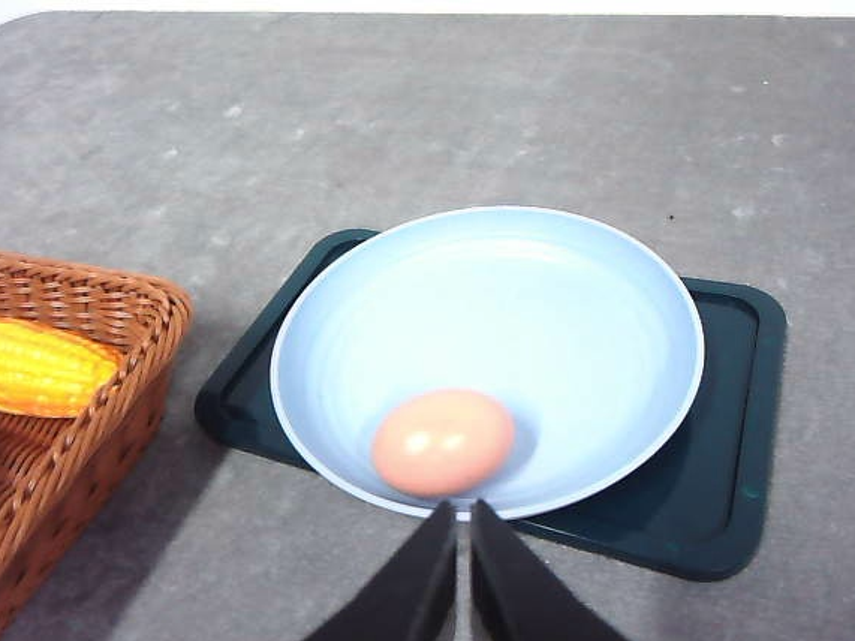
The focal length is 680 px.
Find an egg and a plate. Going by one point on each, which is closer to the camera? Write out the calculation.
Egg: pixel (442, 441), depth ≈ 26.1 cm
Plate: pixel (539, 307), depth ≈ 35.4 cm
Compare the depths: 26.1 < 35.4
Closer to the camera: egg
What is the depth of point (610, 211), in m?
0.42
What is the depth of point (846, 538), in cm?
26.3
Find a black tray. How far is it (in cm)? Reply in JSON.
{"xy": [685, 517], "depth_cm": 27.2}
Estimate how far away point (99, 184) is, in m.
0.52
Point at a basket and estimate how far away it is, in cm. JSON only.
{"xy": [47, 472], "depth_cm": 25.3}
